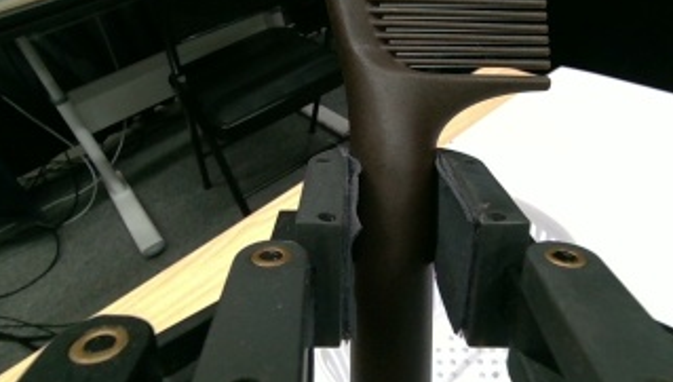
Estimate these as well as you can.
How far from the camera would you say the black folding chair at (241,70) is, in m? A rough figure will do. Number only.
1.22
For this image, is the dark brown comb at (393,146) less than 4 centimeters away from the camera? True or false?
false
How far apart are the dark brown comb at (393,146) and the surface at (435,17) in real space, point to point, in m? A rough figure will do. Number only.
0.03
